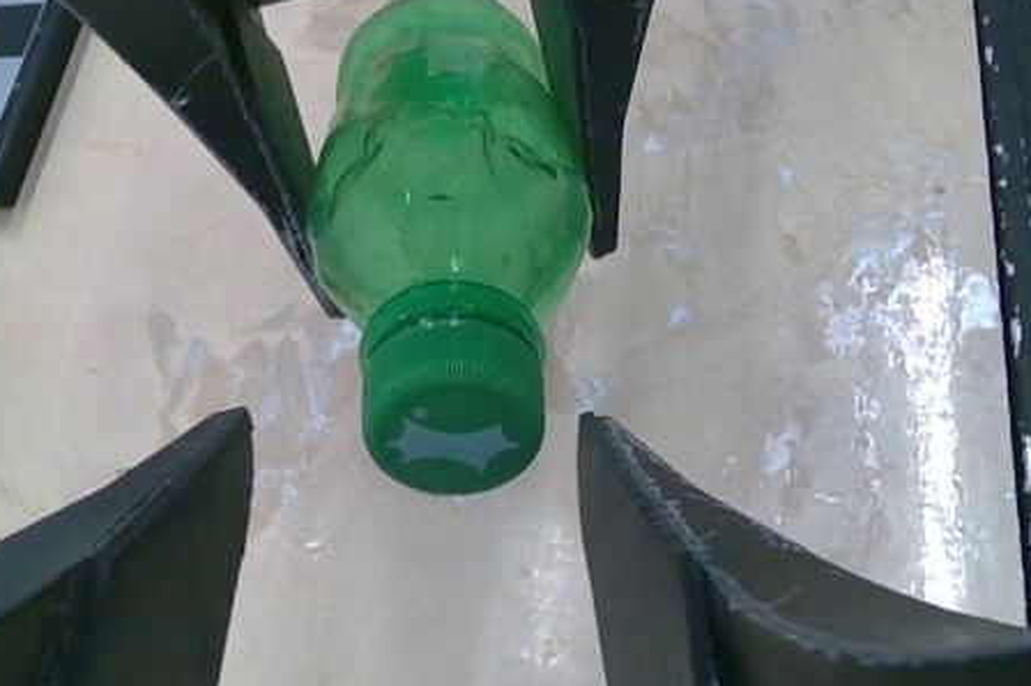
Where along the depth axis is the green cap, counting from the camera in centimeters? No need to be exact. roughly 14 centimetres
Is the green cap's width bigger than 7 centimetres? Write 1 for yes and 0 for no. 0
